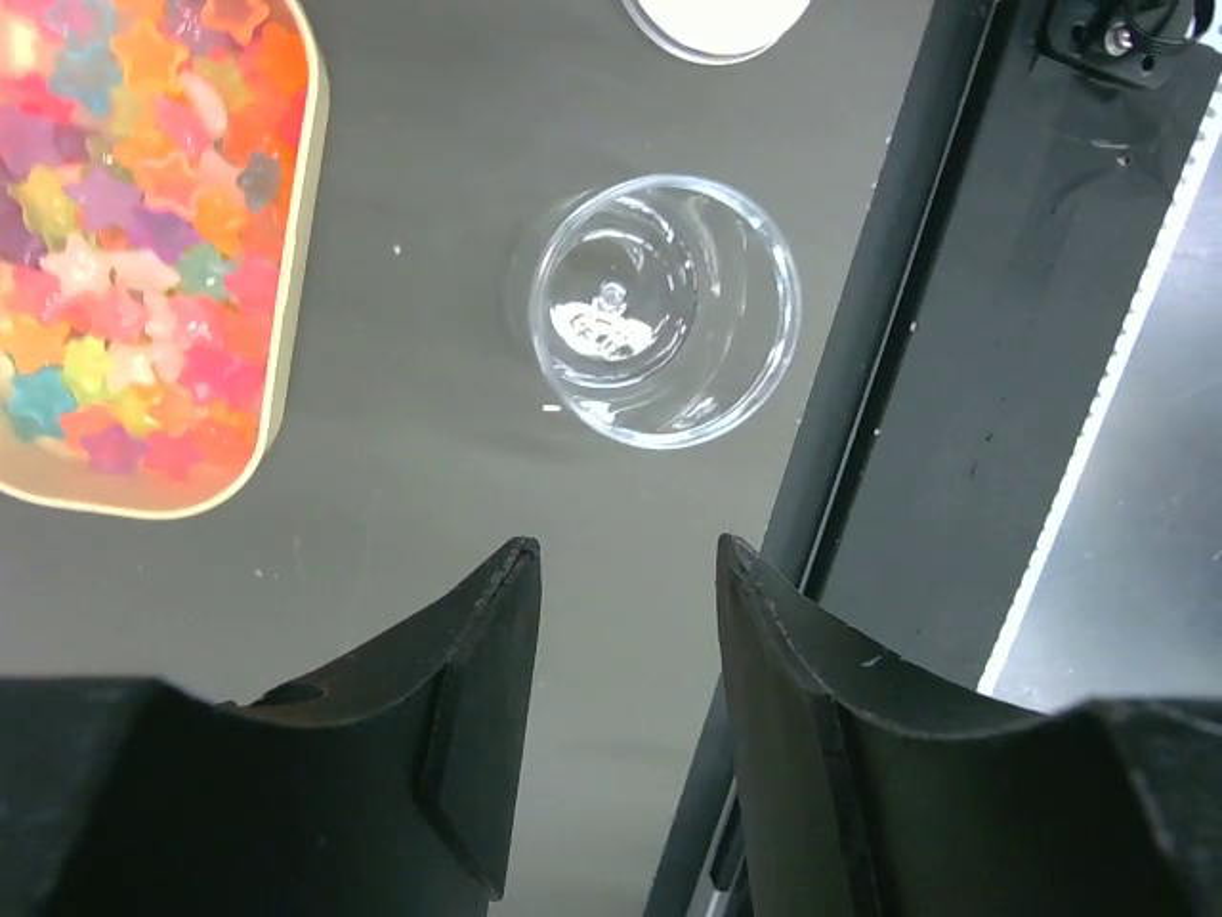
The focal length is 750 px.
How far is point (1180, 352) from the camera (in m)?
0.391
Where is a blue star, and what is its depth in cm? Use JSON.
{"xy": [41, 400], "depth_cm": 26.5}
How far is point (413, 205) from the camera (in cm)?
29.1
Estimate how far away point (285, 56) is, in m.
0.250
